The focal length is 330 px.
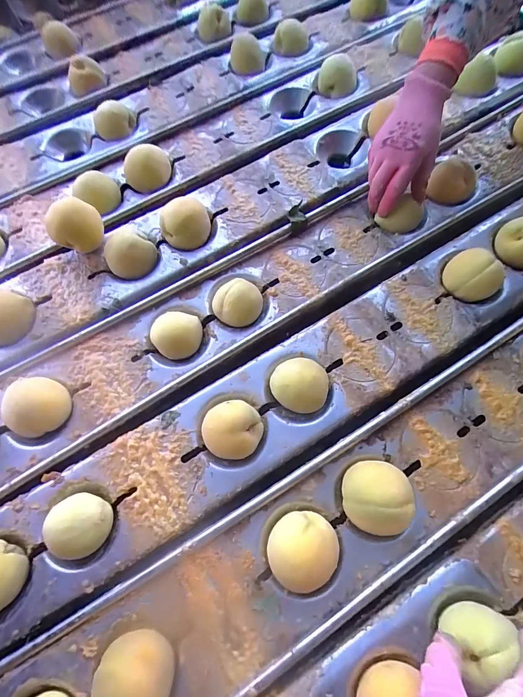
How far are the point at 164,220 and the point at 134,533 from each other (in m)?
0.399

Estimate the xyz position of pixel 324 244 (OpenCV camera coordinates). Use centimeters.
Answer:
(9.1, -15.0, 48.2)

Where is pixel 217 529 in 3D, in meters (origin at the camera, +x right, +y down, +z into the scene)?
(-0.046, 0.188, 0.345)

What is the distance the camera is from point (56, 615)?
0.323 m

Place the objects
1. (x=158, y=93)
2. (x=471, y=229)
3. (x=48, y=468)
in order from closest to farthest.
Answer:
(x=48, y=468) → (x=471, y=229) → (x=158, y=93)

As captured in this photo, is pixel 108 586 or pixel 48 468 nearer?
pixel 108 586

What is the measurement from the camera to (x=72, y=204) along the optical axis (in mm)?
438

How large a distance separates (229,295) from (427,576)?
1.200 feet

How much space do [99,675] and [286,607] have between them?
0.560 ft

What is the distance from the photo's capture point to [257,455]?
0.379 meters

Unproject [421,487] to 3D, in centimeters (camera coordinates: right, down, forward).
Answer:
(17.2, 14.9, 35.7)

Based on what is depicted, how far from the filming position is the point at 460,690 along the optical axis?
240 millimetres

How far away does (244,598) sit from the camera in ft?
1.069

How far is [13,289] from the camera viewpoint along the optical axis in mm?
458

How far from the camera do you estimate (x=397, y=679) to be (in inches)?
11.35

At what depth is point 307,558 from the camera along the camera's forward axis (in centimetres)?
30.6

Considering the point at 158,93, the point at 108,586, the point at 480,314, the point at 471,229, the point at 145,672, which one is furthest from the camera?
the point at 158,93

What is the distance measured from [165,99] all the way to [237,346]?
50.8cm

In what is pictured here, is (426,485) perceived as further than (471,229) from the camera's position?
No

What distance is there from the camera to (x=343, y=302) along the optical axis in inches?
17.36

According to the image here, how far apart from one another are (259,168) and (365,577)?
555 millimetres

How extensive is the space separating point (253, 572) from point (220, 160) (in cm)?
57.4

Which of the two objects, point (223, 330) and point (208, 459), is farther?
point (223, 330)
